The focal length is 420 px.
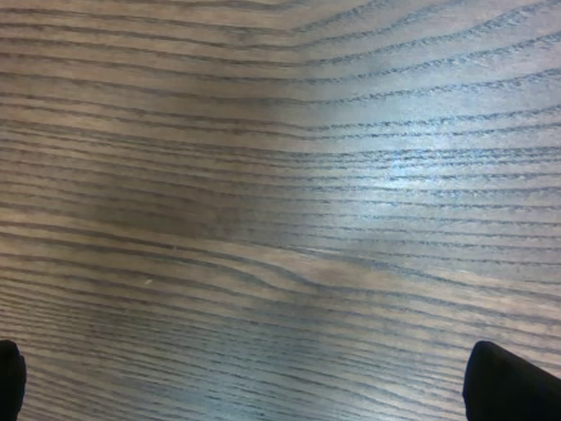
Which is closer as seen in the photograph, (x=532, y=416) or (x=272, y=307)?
(x=532, y=416)

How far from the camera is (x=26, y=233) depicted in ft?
0.593

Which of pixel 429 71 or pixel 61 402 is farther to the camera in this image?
pixel 61 402

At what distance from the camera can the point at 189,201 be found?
177mm

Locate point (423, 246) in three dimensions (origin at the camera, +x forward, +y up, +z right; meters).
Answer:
(0.175, -0.015, 0.057)

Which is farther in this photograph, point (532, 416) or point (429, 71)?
point (429, 71)

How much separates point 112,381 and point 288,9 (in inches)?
7.10

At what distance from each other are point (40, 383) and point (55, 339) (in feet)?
0.081

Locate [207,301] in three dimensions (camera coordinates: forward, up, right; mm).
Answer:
(181, -40, -32)

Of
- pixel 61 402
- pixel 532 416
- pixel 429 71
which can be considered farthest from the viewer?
pixel 61 402

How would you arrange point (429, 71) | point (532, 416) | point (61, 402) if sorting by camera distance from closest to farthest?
point (532, 416) → point (429, 71) → point (61, 402)

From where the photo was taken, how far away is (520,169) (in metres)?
0.171

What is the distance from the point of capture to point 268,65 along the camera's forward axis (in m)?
0.170

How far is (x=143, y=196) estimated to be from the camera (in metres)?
0.177

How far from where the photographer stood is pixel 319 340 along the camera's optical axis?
18.1 cm

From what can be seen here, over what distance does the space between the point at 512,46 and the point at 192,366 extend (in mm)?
184

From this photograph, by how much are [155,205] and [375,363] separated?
116 millimetres

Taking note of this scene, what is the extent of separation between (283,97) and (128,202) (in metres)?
0.080

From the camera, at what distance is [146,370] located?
0.608 ft

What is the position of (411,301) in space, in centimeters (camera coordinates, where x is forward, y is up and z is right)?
(17.8, -3.8, 5.3)

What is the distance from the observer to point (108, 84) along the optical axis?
0.567 feet

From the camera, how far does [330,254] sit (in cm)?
17.7

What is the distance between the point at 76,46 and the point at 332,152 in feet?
0.387
